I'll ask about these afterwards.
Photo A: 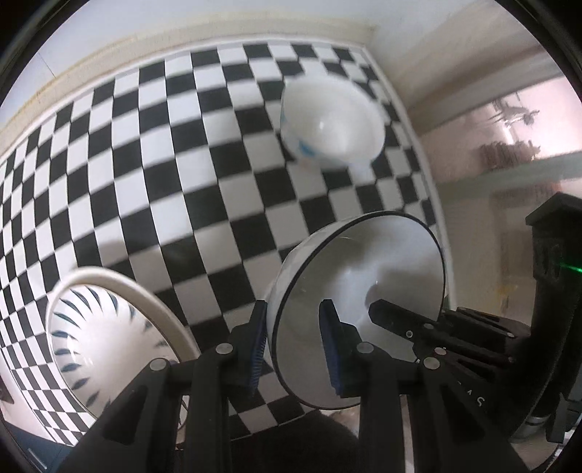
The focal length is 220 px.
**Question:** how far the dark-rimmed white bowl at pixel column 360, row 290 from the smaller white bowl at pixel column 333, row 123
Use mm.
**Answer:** It comes to 183 millimetres.

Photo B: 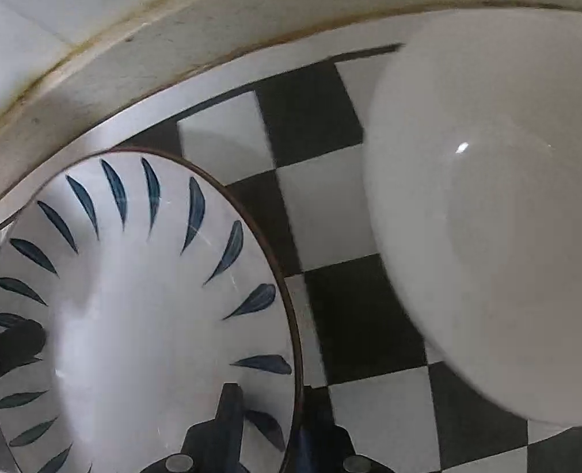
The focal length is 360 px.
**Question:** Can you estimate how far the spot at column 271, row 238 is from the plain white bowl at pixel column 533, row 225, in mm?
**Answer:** That's roughly 98 millimetres.

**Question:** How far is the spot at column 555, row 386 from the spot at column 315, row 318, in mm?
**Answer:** Approximately 98 millimetres.

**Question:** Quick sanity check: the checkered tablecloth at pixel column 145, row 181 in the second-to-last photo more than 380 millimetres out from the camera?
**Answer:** Nope

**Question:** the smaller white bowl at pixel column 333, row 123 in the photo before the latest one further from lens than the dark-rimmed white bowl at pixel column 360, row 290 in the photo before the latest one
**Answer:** Yep

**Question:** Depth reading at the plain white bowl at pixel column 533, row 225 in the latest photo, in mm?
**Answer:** The depth is 110 millimetres.

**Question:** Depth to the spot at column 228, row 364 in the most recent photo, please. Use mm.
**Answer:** Roughly 117 millimetres.

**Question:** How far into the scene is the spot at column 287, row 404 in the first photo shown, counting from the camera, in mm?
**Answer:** Maybe 204 millimetres.

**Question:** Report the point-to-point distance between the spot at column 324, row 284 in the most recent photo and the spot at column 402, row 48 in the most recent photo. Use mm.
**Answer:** My estimate is 101 millimetres.

